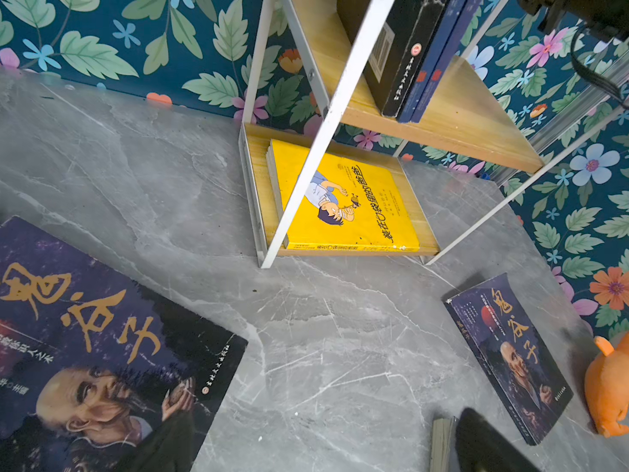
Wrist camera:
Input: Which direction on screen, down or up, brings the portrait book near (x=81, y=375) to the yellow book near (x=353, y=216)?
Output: up
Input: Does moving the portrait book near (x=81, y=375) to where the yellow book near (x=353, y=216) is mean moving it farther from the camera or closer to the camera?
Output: farther
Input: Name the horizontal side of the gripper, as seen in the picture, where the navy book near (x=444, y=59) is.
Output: right
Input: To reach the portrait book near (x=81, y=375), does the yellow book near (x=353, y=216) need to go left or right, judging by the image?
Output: left
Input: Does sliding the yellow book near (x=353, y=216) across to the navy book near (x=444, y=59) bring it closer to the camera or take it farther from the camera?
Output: closer
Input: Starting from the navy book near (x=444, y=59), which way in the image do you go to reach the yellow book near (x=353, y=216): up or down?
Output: down
